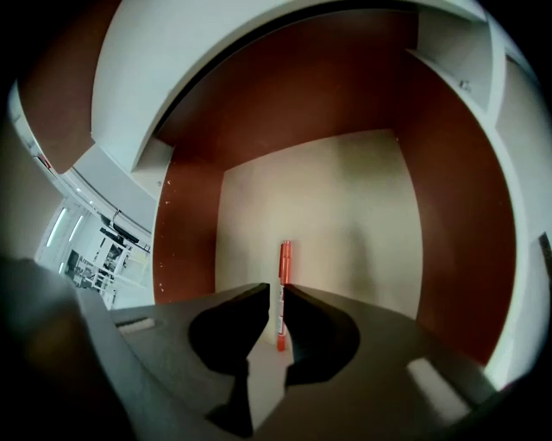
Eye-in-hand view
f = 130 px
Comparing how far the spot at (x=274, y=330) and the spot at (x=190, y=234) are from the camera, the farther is the spot at (x=190, y=234).
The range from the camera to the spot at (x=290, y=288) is four inches.
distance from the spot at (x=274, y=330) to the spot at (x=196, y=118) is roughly eleven inches
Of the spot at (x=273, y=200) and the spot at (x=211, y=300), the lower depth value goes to the spot at (x=211, y=300).
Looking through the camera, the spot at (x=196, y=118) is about five inches away.
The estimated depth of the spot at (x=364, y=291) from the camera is four inches.
